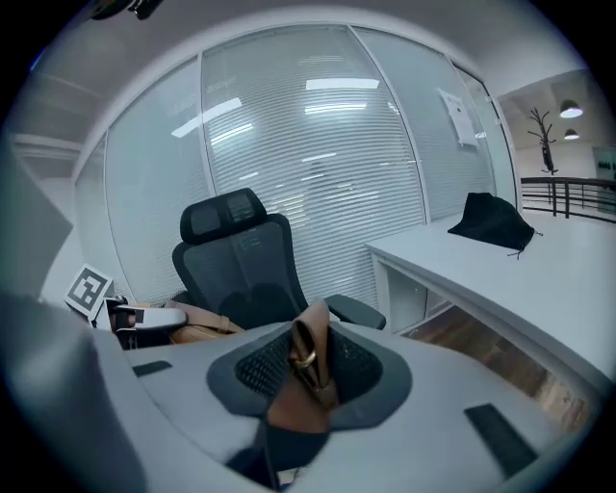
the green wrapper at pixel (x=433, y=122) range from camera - not found
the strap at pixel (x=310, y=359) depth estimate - 3.5 inches
